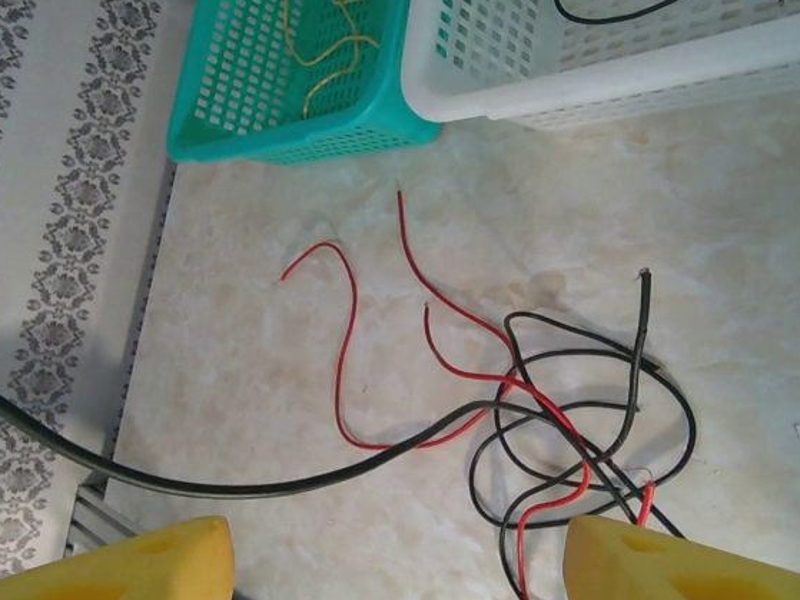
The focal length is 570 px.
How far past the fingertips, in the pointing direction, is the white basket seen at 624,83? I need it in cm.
19.1 cm
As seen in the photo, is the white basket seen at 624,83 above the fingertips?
Yes
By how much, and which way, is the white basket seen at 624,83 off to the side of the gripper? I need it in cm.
Right by 9.8 cm
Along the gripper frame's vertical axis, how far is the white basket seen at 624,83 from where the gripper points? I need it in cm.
Up by 6.4 cm
